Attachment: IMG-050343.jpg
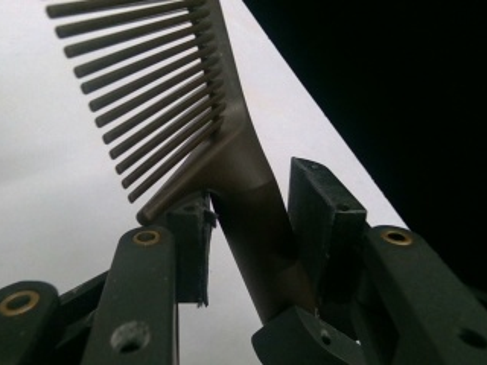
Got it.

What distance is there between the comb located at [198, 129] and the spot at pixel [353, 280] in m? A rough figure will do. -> 0.06
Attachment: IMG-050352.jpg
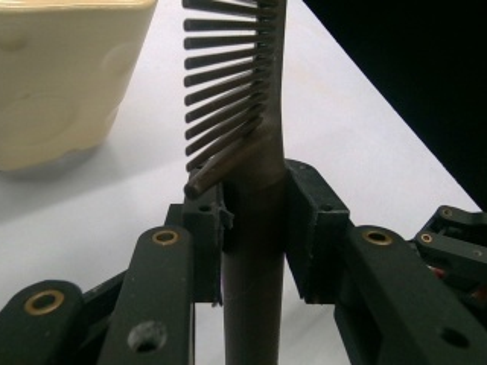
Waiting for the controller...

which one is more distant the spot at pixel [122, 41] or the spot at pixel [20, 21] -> spot at pixel [122, 41]
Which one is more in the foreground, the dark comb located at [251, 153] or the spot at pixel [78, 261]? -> dark comb located at [251, 153]
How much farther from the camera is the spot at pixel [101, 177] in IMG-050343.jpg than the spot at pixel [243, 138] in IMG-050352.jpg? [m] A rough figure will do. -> 0.12
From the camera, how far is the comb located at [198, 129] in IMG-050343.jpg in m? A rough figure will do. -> 0.10
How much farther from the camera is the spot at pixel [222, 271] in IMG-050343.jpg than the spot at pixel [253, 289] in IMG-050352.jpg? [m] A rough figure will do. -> 0.13
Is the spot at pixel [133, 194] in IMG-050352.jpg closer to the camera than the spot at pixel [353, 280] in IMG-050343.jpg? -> Nope.
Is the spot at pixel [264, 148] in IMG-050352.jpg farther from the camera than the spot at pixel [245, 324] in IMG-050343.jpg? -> Nope.
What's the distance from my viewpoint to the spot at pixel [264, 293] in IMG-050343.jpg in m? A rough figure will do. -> 0.11
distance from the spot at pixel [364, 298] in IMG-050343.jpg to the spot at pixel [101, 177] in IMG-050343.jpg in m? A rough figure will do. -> 0.18
